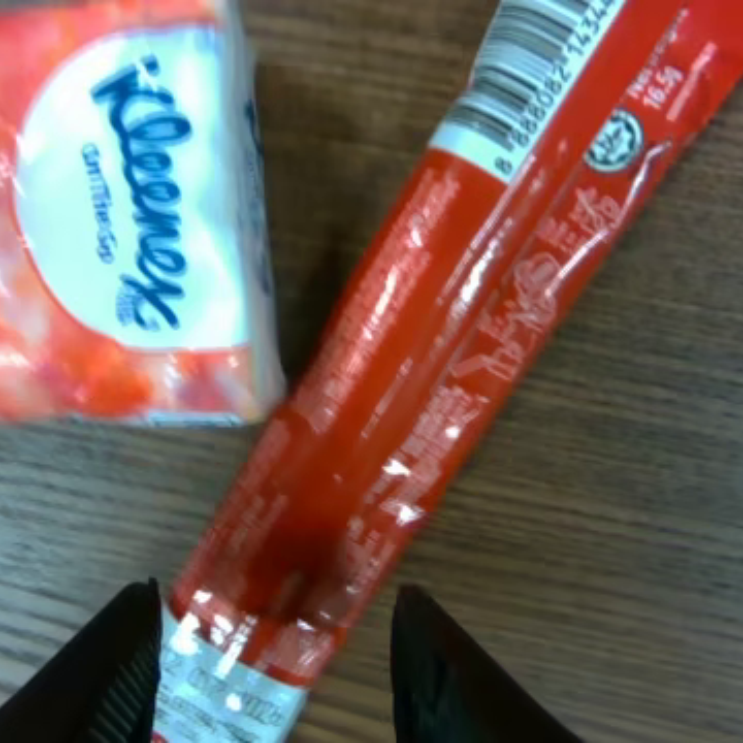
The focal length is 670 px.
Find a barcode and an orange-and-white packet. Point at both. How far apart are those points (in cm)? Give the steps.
Barcode: pixel (543, 34), depth ≈ 9.1 cm
Orange-and-white packet: pixel (607, 75), depth ≈ 9.0 cm
Offset in the image plane ≈ 1.0 cm
Depth offset = 9.1 - 9.0 = 0.1 cm
Straight-line distance = sqrt(offset in the image plane^2 + depth offset^2) = sqrt(1.0^2 + 0.1^2) = 1.0 cm
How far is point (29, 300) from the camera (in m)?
0.08
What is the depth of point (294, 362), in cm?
10.9
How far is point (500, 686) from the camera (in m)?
0.06
